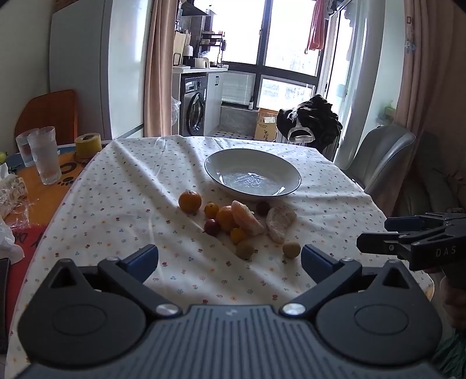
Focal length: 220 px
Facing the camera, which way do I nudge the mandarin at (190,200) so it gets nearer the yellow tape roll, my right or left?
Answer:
Right
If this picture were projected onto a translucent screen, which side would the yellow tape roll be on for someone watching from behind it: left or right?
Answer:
Right
